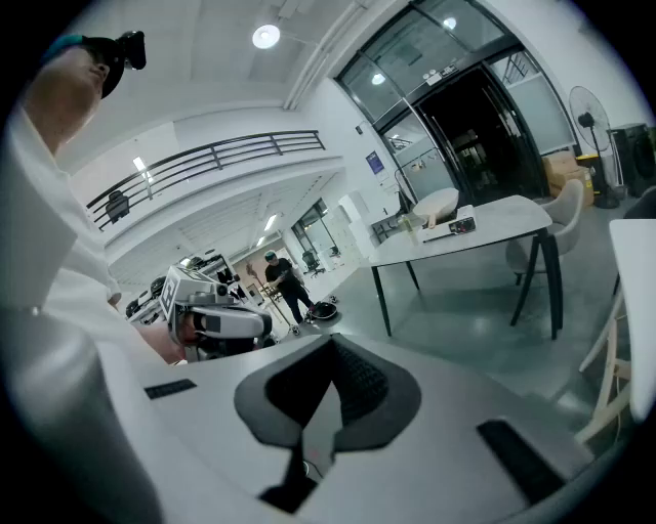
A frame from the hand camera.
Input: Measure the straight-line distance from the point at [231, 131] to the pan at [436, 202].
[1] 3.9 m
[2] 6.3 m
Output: 1
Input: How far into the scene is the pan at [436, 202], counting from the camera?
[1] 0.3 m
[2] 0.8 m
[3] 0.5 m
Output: 2
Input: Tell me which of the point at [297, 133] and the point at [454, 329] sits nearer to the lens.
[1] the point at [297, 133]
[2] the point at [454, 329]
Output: 2
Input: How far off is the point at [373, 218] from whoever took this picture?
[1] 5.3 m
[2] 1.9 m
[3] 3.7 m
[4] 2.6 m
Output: 3
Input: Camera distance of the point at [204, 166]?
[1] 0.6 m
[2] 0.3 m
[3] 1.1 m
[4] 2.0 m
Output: 4
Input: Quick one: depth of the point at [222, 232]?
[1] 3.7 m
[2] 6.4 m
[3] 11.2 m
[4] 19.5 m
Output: 1
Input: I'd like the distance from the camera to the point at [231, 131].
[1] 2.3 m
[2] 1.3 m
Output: 1
